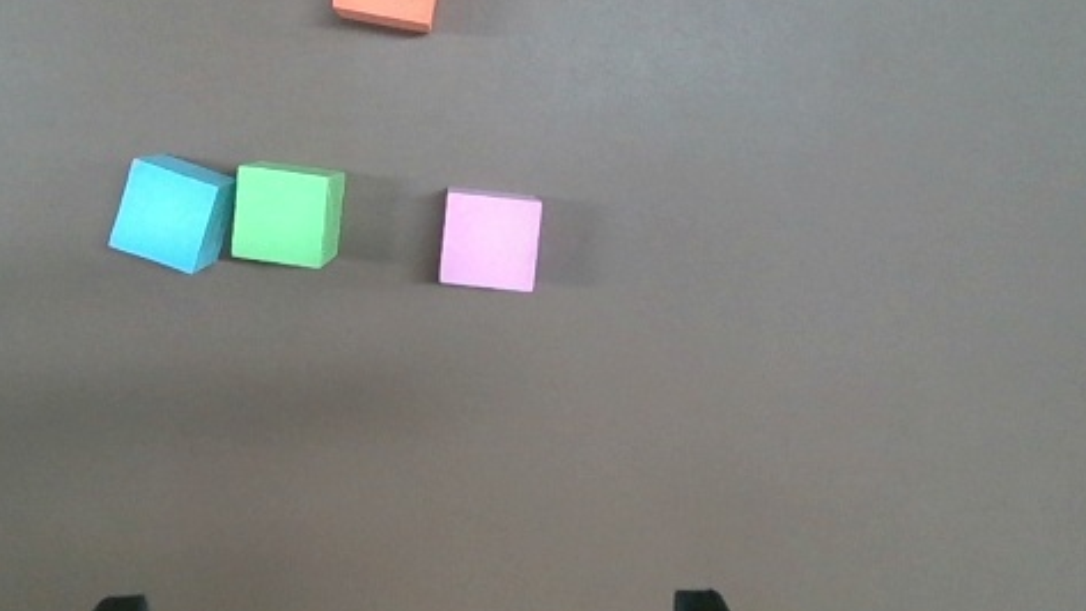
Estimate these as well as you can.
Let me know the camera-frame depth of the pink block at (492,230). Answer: Somewhere near 57.9 centimeters.
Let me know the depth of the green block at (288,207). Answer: Somewhere near 57.4 centimeters.
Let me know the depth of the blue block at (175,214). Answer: Somewhere near 57.6 centimeters.
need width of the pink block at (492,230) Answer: It's about 6.3 centimeters across.
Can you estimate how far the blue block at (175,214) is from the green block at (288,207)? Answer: About 7.4 centimeters.
